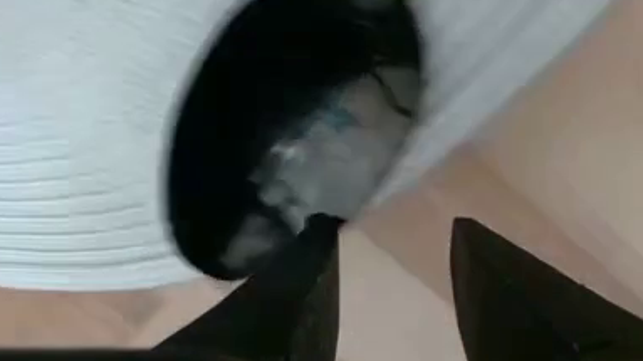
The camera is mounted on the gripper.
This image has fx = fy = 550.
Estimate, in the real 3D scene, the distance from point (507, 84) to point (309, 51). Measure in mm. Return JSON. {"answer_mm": 44}
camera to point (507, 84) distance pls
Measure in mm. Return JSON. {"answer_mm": 118}
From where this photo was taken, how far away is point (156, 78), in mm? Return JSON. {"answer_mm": 131}
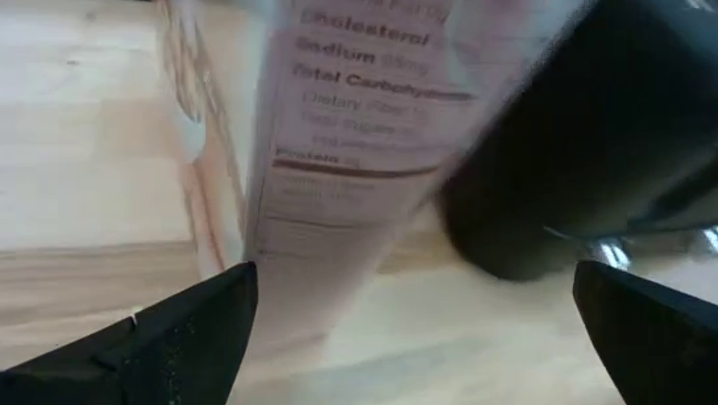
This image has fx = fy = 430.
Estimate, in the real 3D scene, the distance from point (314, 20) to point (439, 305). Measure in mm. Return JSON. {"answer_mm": 223}
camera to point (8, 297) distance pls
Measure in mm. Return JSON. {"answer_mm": 206}
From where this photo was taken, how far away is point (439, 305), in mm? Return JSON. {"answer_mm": 262}
